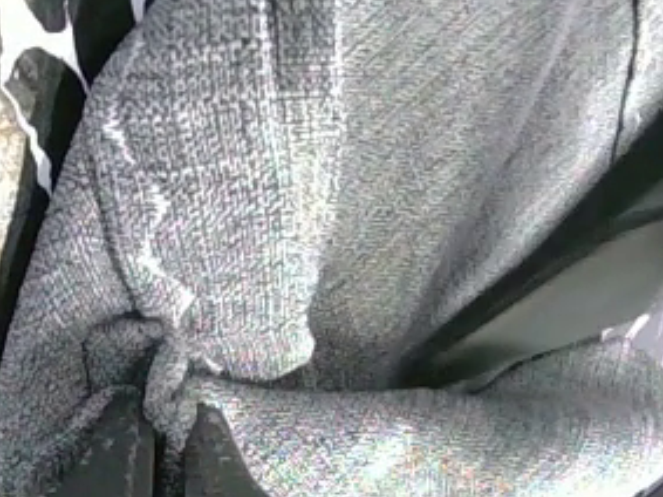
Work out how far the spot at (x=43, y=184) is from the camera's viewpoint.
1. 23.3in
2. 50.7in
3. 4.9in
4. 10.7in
3
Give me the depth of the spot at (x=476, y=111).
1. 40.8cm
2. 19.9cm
2
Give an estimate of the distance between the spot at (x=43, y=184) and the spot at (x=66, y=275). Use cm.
1.4cm.
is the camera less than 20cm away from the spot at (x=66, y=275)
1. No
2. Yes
2
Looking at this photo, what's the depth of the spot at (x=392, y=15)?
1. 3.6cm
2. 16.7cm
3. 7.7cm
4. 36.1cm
2
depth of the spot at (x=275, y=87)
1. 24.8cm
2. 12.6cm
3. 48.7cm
2
